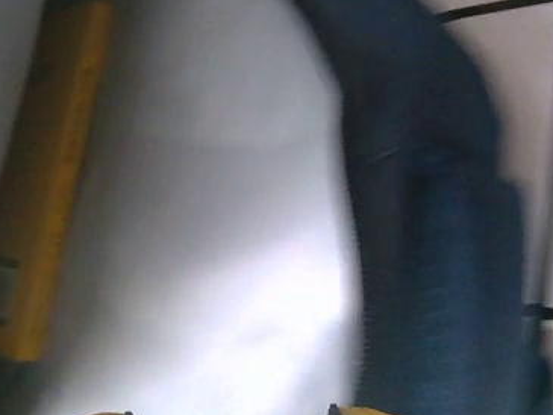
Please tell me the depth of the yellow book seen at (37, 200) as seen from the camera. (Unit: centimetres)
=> It's 31.6 cm away.
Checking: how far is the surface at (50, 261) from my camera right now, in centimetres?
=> Roughly 31.6 cm.
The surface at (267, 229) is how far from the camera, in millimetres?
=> Around 249 mm.
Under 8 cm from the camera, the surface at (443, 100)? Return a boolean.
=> False
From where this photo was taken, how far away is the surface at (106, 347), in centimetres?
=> The surface at (106, 347) sits about 29.8 cm away.
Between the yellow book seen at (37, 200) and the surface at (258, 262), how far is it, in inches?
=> Estimated: 5.6 in.
